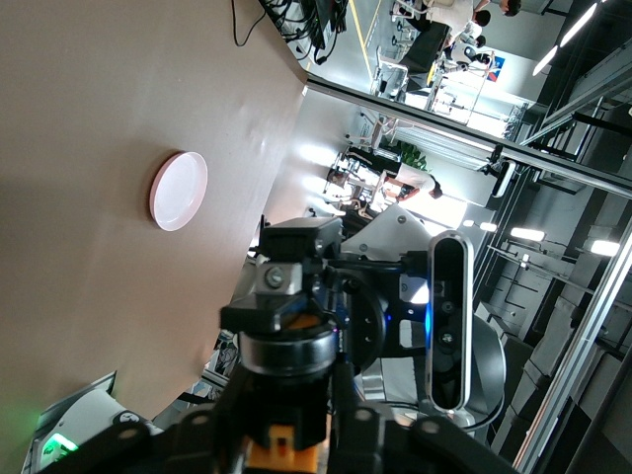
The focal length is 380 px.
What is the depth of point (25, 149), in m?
0.501
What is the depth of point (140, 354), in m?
0.986
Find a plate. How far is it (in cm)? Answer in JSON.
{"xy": [179, 188], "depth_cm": 85.4}
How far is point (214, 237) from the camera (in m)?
1.140
